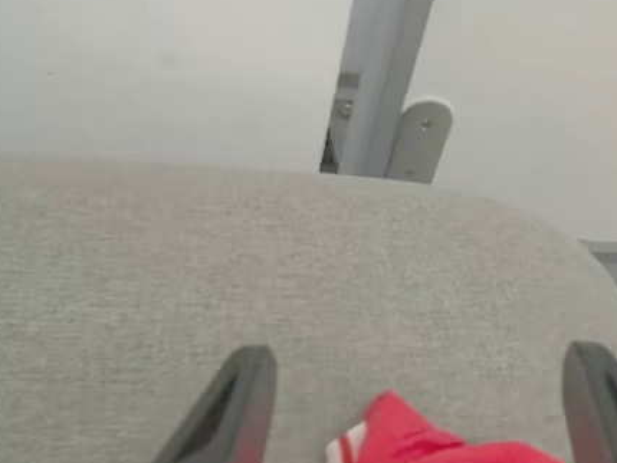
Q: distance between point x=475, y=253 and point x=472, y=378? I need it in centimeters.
Around 8.2 cm.

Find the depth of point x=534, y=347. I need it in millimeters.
Roughly 331 mm.

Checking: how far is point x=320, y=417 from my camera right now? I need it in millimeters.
Approximately 282 mm.

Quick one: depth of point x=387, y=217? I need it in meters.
It's roughly 0.375 m from the lens.

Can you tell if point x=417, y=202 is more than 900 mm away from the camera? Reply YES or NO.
NO

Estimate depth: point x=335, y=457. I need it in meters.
0.269 m or so.

